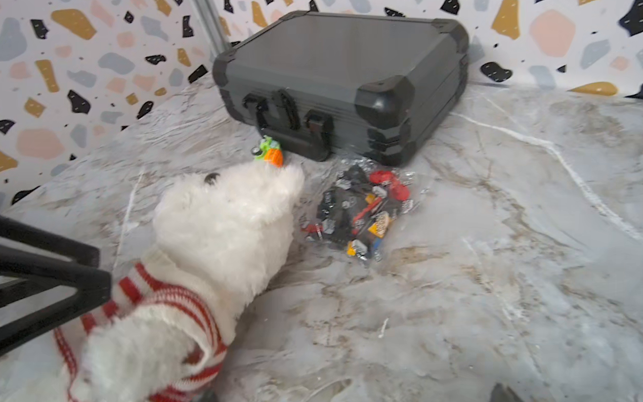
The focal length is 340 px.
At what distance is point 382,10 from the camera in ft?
1.918

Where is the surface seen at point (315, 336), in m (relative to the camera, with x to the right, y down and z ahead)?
(-0.003, 0.111, 0.302)

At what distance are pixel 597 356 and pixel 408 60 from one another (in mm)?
324

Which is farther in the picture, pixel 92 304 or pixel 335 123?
pixel 335 123

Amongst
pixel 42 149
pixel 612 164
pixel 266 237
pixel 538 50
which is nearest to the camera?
pixel 266 237

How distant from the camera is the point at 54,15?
2.091 feet

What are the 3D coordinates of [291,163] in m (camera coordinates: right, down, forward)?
(-0.039, -0.048, 0.488)

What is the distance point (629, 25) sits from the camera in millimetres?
398

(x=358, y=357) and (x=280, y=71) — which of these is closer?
(x=358, y=357)

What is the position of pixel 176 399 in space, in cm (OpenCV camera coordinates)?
(-9.2, 12.1, 23.2)

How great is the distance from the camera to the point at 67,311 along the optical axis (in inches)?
7.40

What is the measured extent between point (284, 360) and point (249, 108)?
1.093ft

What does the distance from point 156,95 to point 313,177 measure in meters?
0.516

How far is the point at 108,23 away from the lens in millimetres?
695

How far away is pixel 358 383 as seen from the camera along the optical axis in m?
0.266

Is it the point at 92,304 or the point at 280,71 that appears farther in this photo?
the point at 280,71

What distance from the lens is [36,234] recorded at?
227 millimetres

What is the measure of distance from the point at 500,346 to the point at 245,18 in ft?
2.537

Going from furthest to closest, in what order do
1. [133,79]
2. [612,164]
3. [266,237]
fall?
[133,79] → [612,164] → [266,237]

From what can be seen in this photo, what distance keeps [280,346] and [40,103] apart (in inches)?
24.65

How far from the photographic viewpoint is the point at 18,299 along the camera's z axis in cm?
22.6

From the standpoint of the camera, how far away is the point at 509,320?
0.870 ft

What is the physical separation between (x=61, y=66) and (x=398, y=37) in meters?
0.593
